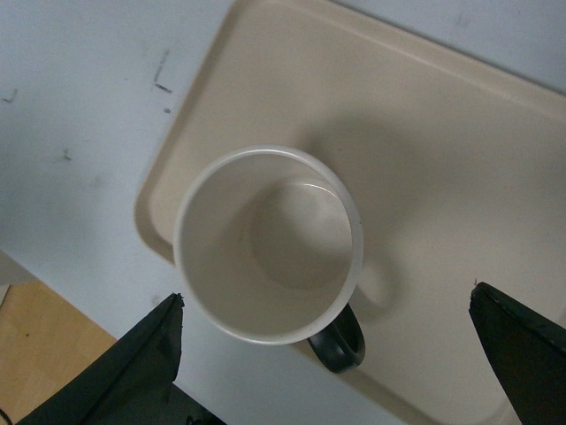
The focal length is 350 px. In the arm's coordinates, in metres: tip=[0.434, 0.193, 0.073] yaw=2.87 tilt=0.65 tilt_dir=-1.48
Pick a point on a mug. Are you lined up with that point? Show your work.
Mug: pixel (266, 257)
Where the gripper would land, going straight down: (349, 266)
Gap right in the image ≈ -0.058 m
Gap up in the image ≈ 0.005 m
Image right, in the arm's axes = (cos(yaw), sin(yaw)) = (cos(2.87), sin(2.87)) = (-0.963, 0.268)
Image up, in the arm's axes = (-sin(yaw), cos(yaw)) = (-0.268, -0.963)
Move = gap right × image right + gap up × image up = -0.058 × (-0.963, 0.268) + 0.005 × (-0.268, -0.963) = (0.055, -0.020) m
New position = tip + move = (0.434, 0.193) + (0.055, -0.020) = (0.489, 0.173) m
Distance to move = √(0.055² + (-0.020)²) = 0.059 m
Lined up (within 0.02 m)? 0.059 ≥ 0.02, so no
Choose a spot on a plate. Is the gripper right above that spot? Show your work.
Plate: pixel (424, 150)
Where the gripper would land, going straight down: (349, 266)
Gap right in the image ≈ 0.049 m
Gap up in the image ≈ 0.077 m
Image right, in the arm's axes = (cos(yaw), sin(yaw)) = (cos(2.87), sin(2.87)) = (-0.963, 0.268)
Image up, in the arm's axes = (-sin(yaw), cos(yaw)) = (-0.268, -0.963)
Move = gap right × image right + gap up × image up = 0.049 × (-0.963, 0.268) + 0.077 × (-0.268, -0.963) = (-0.068, -0.061) m
New position = tip + move = (0.434, 0.193) + (-0.068, -0.061) = (0.366, 0.132) m
Distance to move = √((-0.068)² + (-0.061)²) = 0.091 m
Lined up (within 0.02 m)? 0.091 ≥ 0.02, so no
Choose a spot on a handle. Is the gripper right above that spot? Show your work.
Handle: pixel (338, 340)
Where the gripper would land, going straight down: (349, 266)
Gap right in the image ≈ -0.001 m
Gap up in the image ≈ -0.035 m
Image right, in the arm's axes = (cos(yaw), sin(yaw)) = (cos(2.87), sin(2.87)) = (-0.963, 0.268)
Image up, in the arm's axes = (-sin(yaw), cos(yaw)) = (-0.268, -0.963)
Move = gap right × image right + gap up × image up = -0.001 × (-0.963, 0.268) + (-0.035) × (-0.268, -0.963) = (0.010, 0.033) m
New position = tip + move = (0.434, 0.193) + (0.010, 0.033) = (0.444, 0.226) m
Distance to move = √(0.010² + 0.033²) = 0.034 m
Lined up (within 0.02 m)? 0.034 ≥ 0.02, so no
